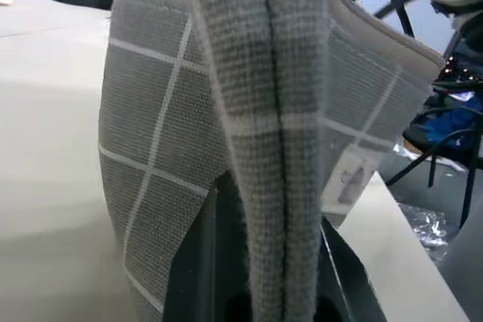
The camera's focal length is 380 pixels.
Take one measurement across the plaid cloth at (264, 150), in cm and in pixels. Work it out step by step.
Real size ~ 10.2 cm
Edge pixels: (105, 80), (359, 193)
Size in pixels = sqrt((359 - 105)**2 + (193 - 80)**2) = 278 px
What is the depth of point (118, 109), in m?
0.115
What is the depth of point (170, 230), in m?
0.108
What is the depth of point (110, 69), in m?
0.119
